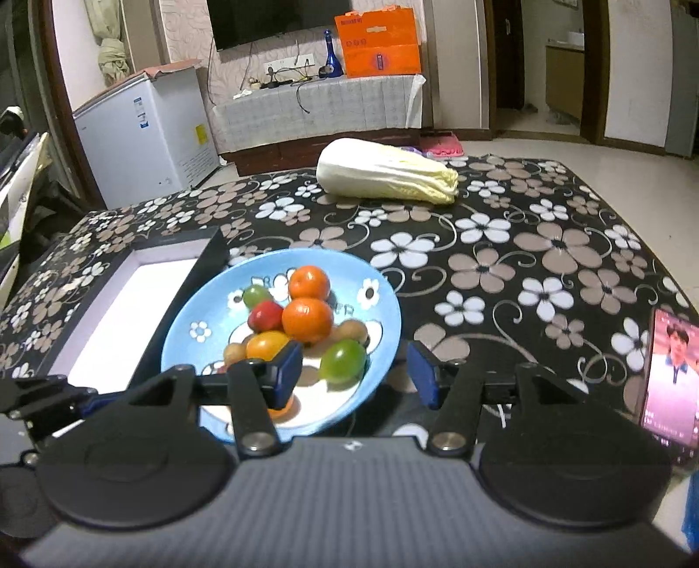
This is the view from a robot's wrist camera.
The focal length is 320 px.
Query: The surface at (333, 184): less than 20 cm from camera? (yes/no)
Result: no
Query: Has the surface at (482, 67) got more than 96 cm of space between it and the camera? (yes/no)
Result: yes
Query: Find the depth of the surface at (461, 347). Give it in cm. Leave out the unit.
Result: 25.2
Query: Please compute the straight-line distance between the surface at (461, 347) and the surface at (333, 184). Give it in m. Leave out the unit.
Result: 0.305
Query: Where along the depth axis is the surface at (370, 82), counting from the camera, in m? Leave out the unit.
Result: 1.521
